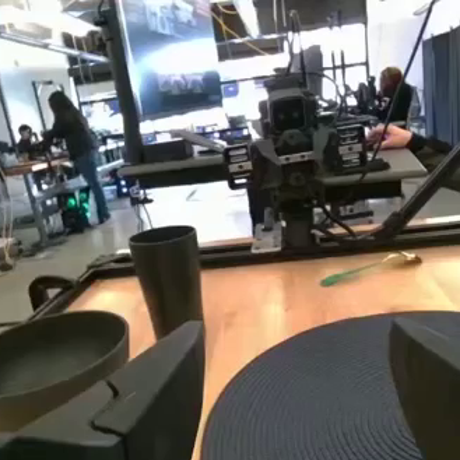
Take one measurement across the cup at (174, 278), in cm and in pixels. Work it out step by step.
True size ~ 6.6 cm
Edge pixels: (141, 288), (199, 272)
Size in pixels = sqrt((199 - 141)**2 + (288 - 272)**2) = 60 px
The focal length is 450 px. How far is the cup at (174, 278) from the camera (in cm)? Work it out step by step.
Distance = focal length * true size / size in pixels = 450 * 6.6 / 60 = 49.5 cm
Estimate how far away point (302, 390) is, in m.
0.413
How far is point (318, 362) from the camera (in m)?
0.453
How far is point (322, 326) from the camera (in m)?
0.521
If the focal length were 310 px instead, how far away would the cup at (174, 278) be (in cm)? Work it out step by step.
Distance = focal length * true size / size in pixels = 310 * 6.6 / 60 = 34.1 cm
